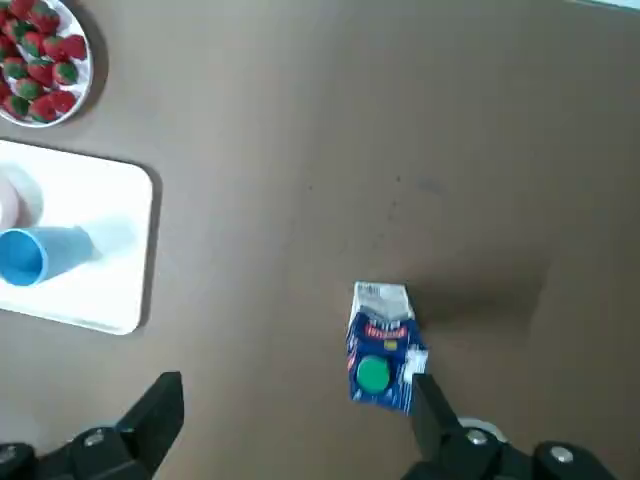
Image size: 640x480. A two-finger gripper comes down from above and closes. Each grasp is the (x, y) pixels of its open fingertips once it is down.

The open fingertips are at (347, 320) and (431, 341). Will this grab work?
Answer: No

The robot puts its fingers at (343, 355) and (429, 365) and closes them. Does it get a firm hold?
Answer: Yes

